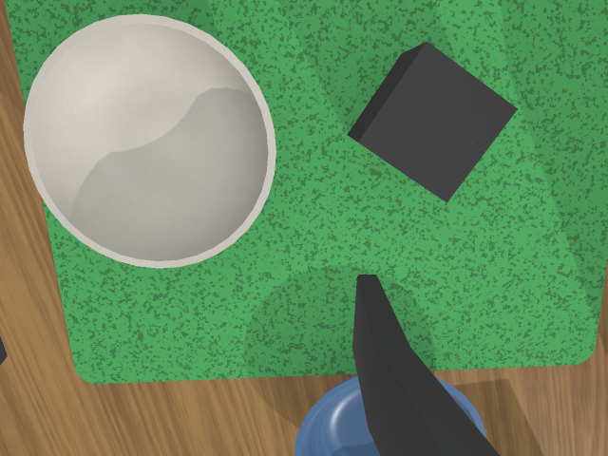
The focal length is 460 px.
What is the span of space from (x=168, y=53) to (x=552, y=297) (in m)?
0.201

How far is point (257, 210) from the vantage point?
0.584 feet

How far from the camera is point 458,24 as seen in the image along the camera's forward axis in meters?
0.185

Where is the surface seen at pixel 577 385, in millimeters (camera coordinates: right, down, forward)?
(138, 79, 231)

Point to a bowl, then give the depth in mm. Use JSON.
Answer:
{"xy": [149, 141], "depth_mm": 192}

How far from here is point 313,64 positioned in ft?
0.619

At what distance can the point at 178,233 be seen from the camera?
194 mm

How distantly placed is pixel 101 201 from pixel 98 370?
0.290ft

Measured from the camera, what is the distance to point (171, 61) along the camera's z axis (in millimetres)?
179

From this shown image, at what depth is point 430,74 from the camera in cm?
15.3

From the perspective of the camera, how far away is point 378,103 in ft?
0.549

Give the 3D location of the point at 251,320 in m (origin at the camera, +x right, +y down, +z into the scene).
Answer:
(-0.025, 0.044, 0.218)

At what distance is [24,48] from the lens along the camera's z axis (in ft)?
0.610

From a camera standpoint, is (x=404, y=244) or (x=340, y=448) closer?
(x=404, y=244)

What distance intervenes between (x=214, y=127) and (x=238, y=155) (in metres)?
0.015

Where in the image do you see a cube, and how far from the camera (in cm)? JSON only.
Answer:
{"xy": [431, 120], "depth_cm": 15.7}

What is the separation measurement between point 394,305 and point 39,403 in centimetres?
18.4

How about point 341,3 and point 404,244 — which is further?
point 404,244

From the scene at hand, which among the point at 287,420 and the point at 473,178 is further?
the point at 287,420
